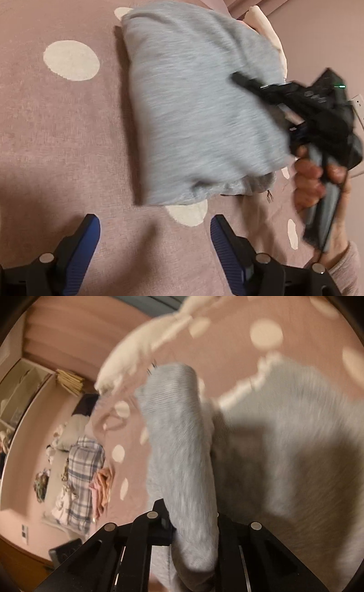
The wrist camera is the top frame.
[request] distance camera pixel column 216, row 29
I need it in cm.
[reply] 19.7cm
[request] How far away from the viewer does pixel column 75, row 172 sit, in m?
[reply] 0.129m
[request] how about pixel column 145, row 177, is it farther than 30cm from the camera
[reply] No
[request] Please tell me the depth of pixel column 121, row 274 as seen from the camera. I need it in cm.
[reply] 11.4cm
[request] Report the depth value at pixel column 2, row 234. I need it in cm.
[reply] 7.5cm
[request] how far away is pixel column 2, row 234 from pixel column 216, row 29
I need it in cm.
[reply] 26.1cm
